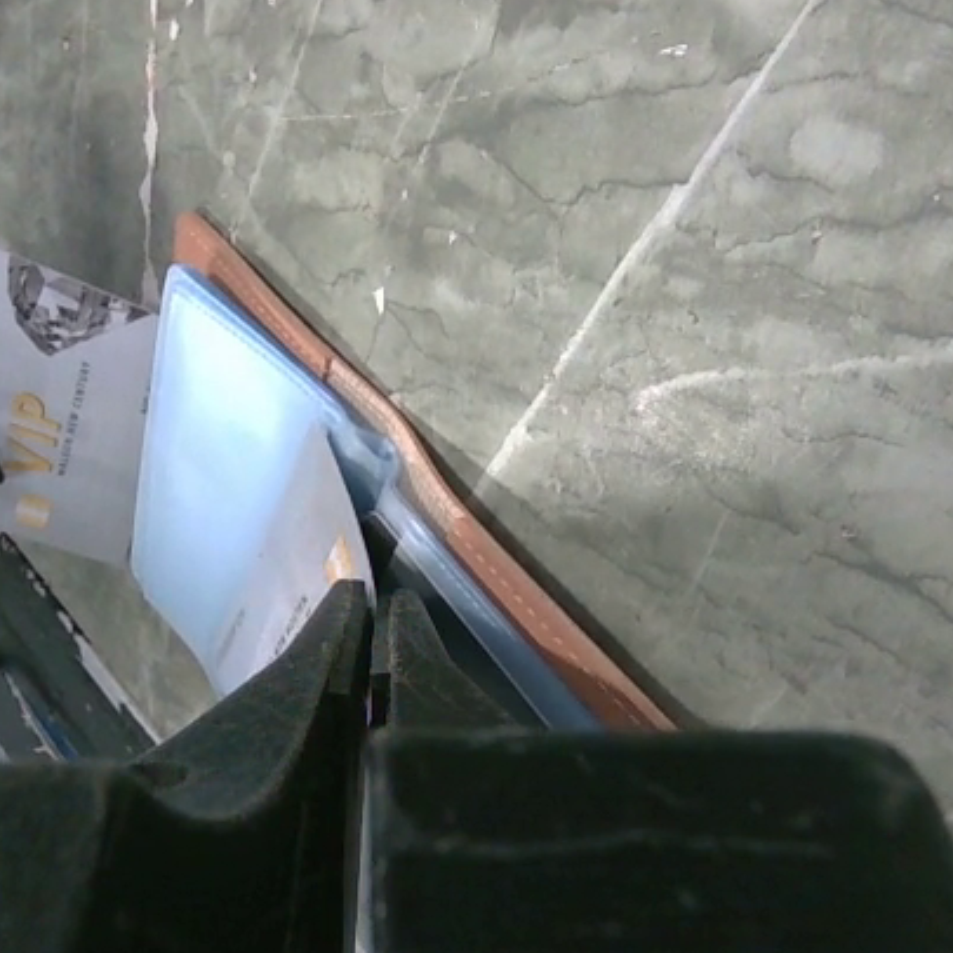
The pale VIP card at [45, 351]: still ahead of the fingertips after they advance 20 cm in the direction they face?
no
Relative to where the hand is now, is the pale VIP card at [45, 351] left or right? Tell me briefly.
Confirmed: left.
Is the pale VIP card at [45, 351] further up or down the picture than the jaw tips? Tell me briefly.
In the picture, the pale VIP card at [45, 351] appears further up.
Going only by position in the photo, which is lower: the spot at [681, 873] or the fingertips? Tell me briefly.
In the photo, the spot at [681, 873] appears lower than the fingertips.
